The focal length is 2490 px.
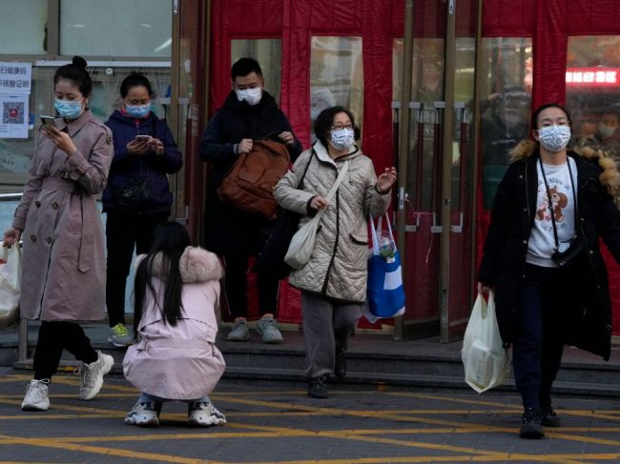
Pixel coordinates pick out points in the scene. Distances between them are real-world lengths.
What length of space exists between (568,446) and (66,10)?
29.1ft

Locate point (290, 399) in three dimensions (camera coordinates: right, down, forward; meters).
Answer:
(-0.12, 1.02, 15.14)

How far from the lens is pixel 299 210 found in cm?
1472

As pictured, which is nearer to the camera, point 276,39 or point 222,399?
point 222,399

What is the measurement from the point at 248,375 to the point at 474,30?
3303 mm

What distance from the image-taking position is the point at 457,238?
1762cm

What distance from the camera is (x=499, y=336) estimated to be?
1325cm

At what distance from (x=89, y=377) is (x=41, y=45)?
6.26 meters

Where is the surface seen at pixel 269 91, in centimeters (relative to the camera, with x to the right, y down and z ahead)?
(-31, -106, 1880)

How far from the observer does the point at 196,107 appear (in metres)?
17.9

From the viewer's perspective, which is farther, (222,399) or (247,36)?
(247,36)

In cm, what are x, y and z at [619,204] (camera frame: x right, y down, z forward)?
(213, -19, 1718)

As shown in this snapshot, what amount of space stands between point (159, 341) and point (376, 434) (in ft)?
4.10

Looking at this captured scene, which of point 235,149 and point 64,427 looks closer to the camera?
point 64,427

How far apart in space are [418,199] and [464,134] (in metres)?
0.61

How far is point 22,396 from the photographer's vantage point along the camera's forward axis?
15.1m

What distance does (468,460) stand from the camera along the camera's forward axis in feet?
39.1

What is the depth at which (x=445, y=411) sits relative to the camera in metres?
14.5

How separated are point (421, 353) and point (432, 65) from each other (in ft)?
7.39

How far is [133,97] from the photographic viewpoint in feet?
53.8

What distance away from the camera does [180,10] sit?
17570mm
